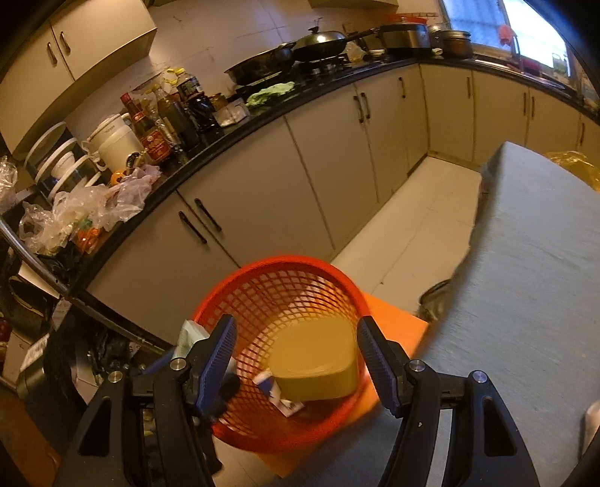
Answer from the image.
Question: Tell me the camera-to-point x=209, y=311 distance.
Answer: 26.0 cm.

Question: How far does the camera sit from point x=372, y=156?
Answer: 97.2 cm.

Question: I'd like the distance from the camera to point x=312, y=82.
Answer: 65.9 cm.

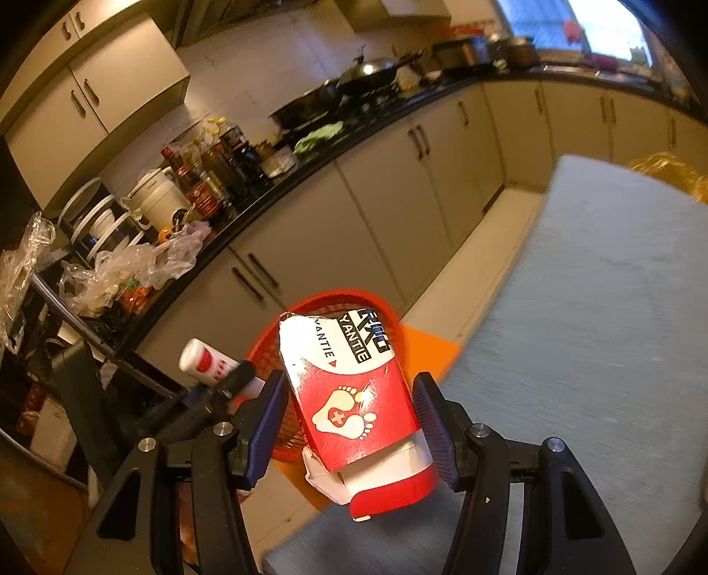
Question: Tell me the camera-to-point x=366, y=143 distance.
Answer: 75.6 cm.

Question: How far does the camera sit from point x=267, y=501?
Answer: 84.9 cm.

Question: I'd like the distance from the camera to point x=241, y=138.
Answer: 67.9 cm.

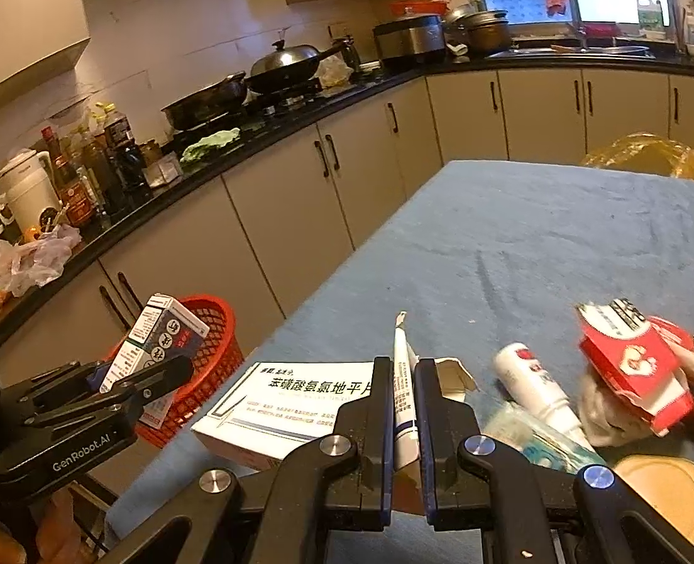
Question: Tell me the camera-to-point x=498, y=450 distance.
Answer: 7.2 cm.

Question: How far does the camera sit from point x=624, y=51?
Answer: 109.6 cm.

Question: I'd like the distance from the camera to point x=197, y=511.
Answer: 5.8 cm.

